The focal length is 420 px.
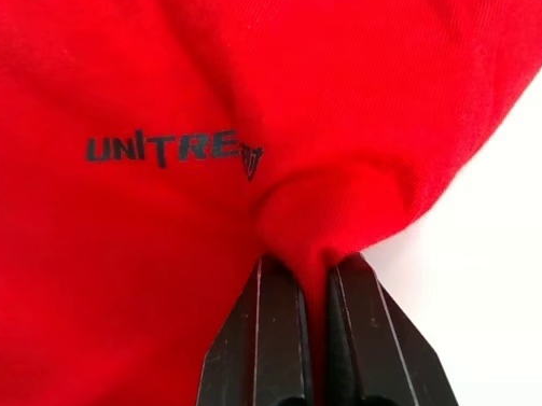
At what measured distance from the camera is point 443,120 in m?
0.090

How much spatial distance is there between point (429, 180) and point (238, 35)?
0.169 feet

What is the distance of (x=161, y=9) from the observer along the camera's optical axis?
10.1 centimetres

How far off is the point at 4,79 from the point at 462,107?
0.378ft

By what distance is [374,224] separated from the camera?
80 mm

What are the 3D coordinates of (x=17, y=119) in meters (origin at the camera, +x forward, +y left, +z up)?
(0.113, 0.067, 0.022)

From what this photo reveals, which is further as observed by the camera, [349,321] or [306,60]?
[306,60]

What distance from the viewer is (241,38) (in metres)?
0.093

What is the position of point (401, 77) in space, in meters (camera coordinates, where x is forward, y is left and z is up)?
(0.090, -0.028, 0.027)

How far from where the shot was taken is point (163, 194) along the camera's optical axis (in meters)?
0.108

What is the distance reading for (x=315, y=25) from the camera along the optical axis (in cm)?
9.3

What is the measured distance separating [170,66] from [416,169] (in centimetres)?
6.3

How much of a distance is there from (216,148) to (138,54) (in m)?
0.031

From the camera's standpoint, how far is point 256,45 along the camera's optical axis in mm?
93

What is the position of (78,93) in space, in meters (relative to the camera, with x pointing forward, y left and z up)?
(0.108, 0.049, 0.028)

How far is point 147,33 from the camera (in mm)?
104

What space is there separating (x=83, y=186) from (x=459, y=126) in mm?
93

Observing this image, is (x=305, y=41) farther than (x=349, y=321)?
Yes

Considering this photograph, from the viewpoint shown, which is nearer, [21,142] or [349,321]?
[349,321]

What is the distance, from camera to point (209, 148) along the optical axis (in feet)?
0.334

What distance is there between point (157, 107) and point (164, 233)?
31mm
